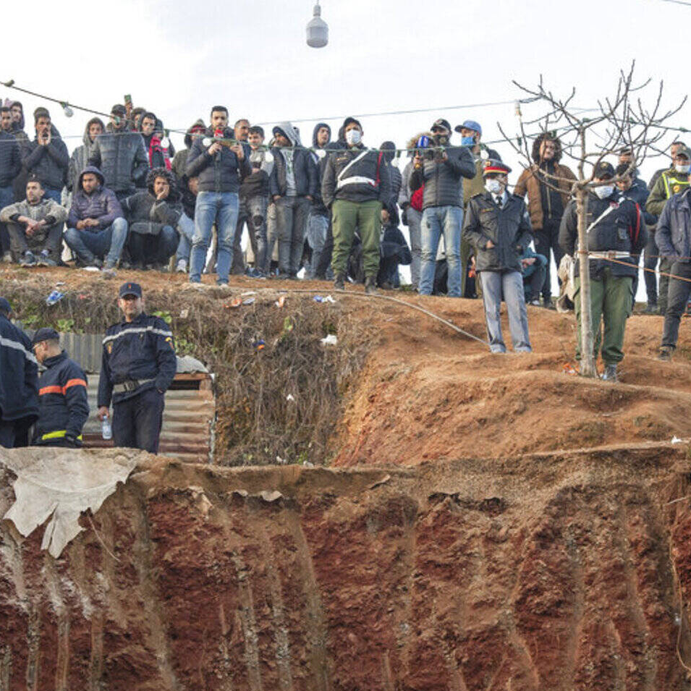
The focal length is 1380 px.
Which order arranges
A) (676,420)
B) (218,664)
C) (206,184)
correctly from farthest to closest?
(206,184), (676,420), (218,664)

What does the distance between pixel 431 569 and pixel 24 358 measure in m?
4.05

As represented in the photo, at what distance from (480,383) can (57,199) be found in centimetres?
685

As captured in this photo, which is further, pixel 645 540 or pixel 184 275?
pixel 184 275

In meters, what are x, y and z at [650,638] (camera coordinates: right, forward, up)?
(2.07, 9.31, -1.99)

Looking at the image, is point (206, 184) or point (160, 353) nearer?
point (160, 353)

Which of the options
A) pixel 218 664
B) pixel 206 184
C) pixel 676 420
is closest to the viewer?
pixel 218 664

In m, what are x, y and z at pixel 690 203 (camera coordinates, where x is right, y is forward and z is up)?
(3.67, 14.64, 1.51)

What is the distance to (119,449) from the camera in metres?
9.57

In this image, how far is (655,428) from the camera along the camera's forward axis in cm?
1145

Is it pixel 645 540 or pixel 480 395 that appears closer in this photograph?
pixel 645 540

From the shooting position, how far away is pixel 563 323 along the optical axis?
16.9 m

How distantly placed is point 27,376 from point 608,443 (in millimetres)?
4873

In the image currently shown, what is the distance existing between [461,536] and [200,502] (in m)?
1.82

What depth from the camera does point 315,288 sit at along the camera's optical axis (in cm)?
1755

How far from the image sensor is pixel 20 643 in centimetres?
861

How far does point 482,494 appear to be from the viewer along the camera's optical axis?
970 cm

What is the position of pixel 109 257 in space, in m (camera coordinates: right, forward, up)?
(-2.93, 17.13, 1.10)

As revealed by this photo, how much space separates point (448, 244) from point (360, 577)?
26.0ft

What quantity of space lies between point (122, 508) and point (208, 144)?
312 inches

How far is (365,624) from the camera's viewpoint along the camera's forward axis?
9.35m

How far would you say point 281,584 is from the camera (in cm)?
936

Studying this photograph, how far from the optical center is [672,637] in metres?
9.31
